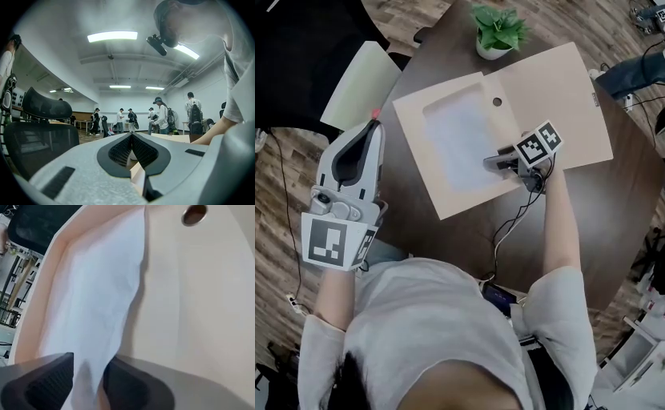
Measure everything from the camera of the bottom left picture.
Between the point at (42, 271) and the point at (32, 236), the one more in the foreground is the point at (42, 271).
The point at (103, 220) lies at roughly 15.6 centimeters from the camera.
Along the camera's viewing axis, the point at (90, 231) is 17.2 centimeters out.
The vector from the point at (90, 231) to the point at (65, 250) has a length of 6.5 centimeters.
